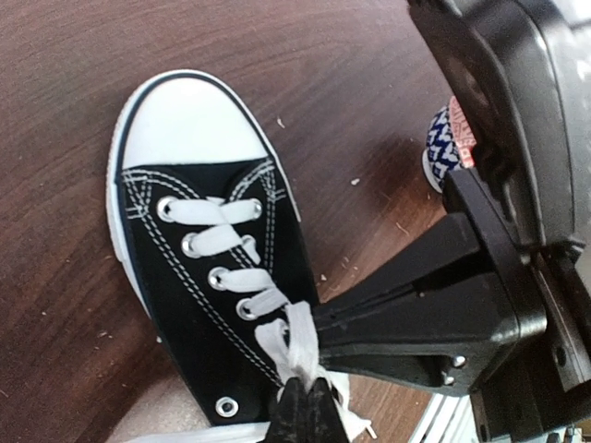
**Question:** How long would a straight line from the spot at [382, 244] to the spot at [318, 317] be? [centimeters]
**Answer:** The distance is about 13.5 cm.

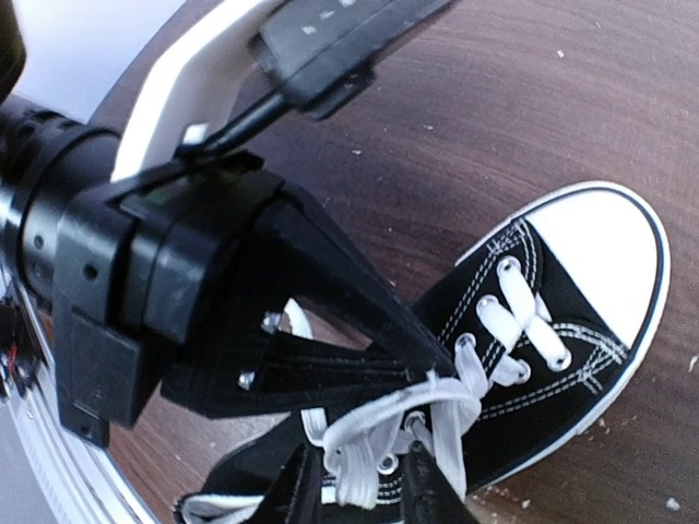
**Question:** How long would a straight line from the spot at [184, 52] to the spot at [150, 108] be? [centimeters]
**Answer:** The distance is about 1.4 cm.

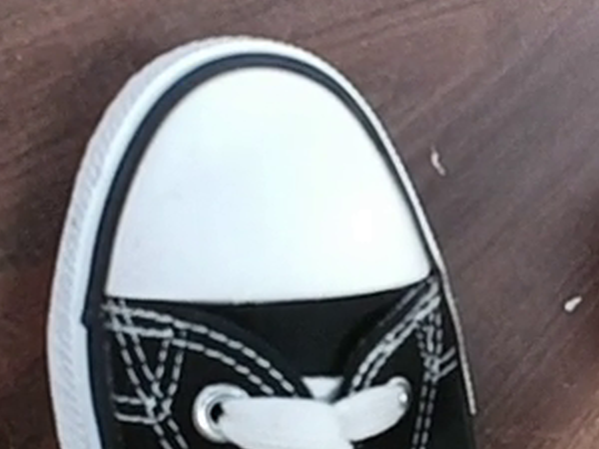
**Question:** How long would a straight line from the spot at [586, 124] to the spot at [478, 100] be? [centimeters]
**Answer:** The distance is about 5.6 cm.

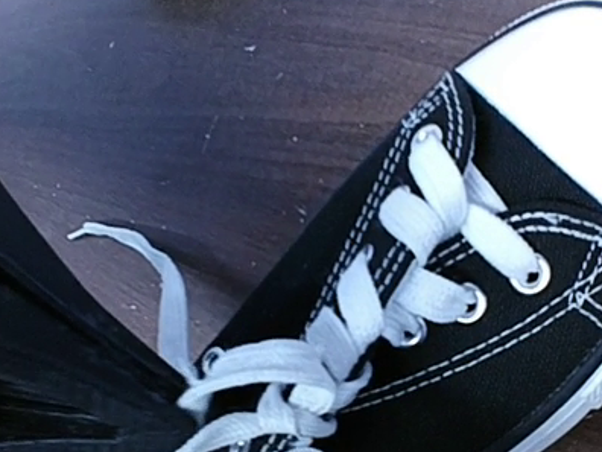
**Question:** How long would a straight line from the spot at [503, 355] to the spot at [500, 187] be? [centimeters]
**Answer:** The distance is about 3.8 cm.

